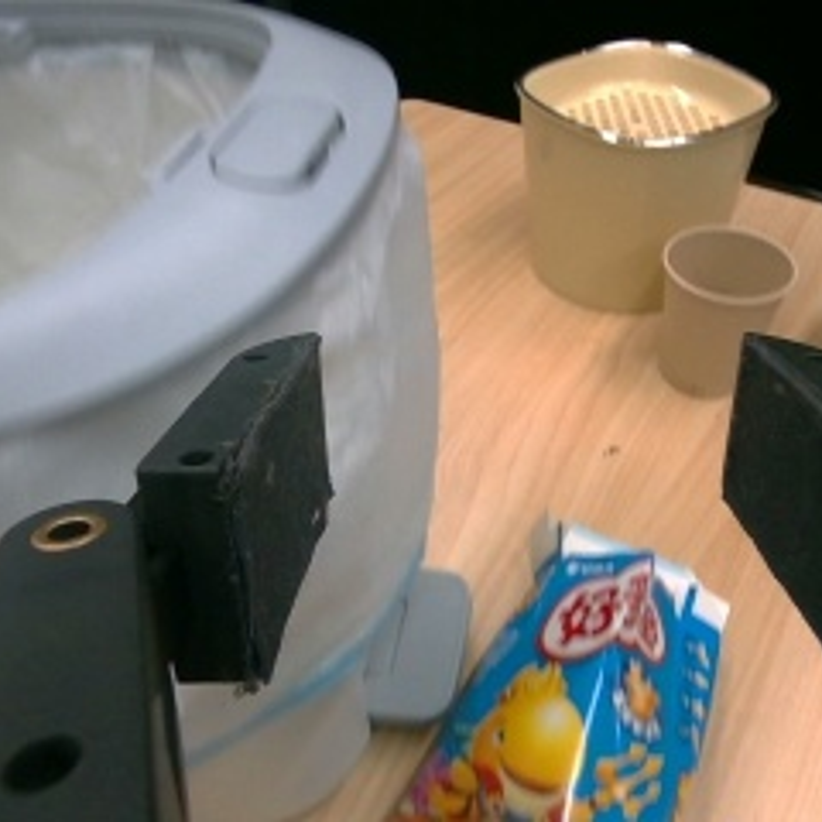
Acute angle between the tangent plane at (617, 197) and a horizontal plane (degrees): 87
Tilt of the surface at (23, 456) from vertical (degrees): 12
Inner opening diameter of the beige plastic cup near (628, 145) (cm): 13.6
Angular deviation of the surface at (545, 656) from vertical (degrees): 52
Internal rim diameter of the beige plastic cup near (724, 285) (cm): 6.7
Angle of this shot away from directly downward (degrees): 45
